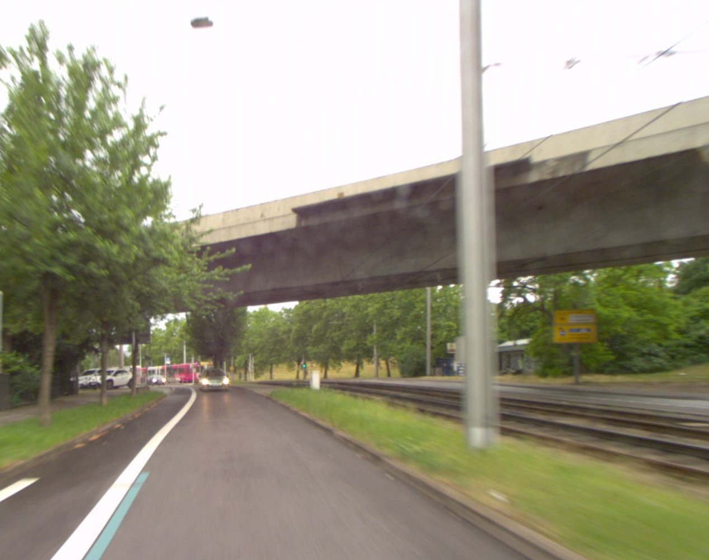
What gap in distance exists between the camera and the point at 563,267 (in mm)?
29249

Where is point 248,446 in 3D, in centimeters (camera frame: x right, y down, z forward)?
(-221, 339, 995)

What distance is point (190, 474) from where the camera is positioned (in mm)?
7064

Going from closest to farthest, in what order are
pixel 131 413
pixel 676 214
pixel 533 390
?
pixel 131 413 < pixel 676 214 < pixel 533 390

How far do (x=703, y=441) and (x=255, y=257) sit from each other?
78.8ft

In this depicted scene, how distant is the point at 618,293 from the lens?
150 ft

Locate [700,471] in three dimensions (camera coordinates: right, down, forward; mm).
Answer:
(4862, 2876, 8576)

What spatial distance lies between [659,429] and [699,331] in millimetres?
44470

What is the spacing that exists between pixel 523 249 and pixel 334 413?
16.5 metres

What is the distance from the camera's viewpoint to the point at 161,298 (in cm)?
1724

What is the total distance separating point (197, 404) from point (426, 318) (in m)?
44.6

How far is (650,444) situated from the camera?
450 inches

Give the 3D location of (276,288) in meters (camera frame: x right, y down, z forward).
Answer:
(-5.07, 0.48, 31.42)

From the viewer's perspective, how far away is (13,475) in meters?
6.27

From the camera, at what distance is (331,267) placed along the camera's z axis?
3007cm

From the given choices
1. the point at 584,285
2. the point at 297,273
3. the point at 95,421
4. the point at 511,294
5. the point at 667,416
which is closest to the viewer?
the point at 95,421

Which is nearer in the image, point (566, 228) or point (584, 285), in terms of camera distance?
point (566, 228)

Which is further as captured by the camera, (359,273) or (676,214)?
(359,273)

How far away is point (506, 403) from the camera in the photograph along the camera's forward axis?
810 inches

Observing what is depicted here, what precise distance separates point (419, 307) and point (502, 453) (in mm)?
53199

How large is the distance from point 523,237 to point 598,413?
11.1m

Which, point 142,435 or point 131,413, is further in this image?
point 131,413

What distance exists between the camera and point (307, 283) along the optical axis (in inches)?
1212
